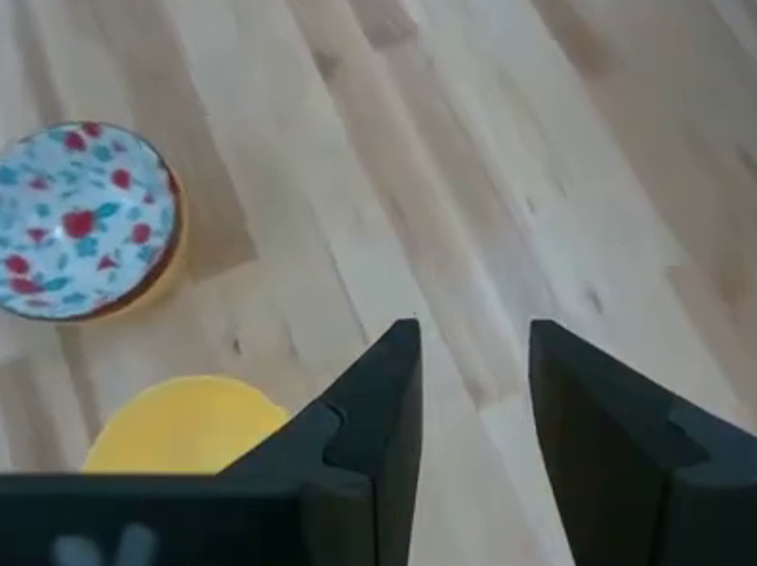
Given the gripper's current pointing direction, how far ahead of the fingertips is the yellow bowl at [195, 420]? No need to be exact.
0.20 m

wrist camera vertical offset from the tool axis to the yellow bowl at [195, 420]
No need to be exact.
0.17 m down

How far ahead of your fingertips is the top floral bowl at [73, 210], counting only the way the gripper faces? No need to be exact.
0.28 m

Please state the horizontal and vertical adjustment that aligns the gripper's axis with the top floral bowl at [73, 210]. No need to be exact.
0.23 m left; 0.07 m down

